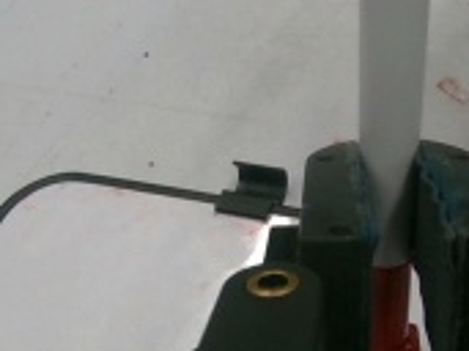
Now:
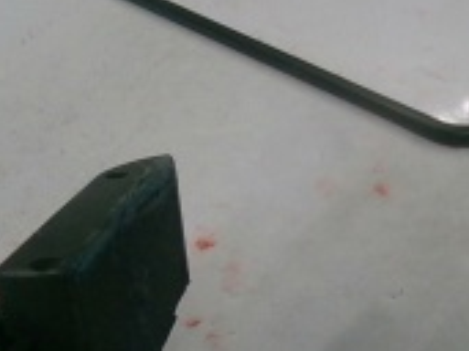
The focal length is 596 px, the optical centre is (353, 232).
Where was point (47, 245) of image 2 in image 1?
on the gripper
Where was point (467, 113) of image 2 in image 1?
out of view
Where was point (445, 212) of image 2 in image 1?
out of view
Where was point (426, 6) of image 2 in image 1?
out of view
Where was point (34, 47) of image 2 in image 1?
out of view
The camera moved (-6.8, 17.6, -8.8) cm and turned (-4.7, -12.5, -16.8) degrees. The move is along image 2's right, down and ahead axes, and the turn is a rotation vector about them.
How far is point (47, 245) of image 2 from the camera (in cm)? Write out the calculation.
Match in image 1: it moves with the camera, so can't triangulate
Depth ≈ 7.7 cm
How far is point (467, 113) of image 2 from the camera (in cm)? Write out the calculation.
Match in image 1: out of view, so can't triangulate
Depth ≈ 15.8 cm
